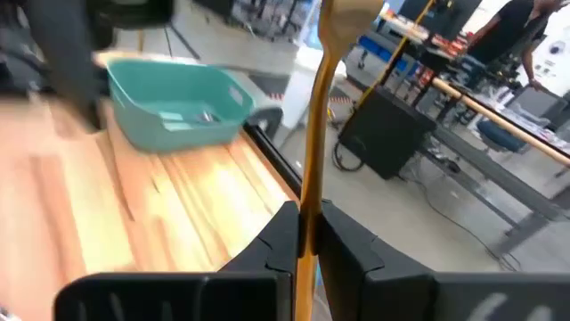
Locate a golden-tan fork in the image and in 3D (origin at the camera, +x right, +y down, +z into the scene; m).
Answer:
(317, 134), at (0.011, -0.009, 0.097)

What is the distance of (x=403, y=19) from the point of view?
9.087 ft

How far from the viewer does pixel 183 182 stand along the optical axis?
0.40 metres

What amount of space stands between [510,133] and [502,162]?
40.5cm

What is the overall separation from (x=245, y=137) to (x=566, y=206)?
7.859 ft

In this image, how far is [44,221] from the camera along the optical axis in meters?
0.28

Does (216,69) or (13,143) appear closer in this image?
(13,143)

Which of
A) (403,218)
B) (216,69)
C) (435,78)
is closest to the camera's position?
(216,69)

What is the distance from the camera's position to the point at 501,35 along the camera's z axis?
243.8cm

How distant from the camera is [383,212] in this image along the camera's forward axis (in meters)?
2.03

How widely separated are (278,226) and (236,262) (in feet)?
0.07

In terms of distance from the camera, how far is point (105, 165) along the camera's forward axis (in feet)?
1.20

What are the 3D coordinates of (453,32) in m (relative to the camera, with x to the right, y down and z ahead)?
(1.415, -1.075, 2.374)

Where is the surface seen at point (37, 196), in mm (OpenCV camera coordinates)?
(-259, 36, 301)

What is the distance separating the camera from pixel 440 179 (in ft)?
9.17

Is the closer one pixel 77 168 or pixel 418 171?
pixel 77 168

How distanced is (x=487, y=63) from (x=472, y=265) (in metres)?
1.70

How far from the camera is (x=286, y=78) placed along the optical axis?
3.35m
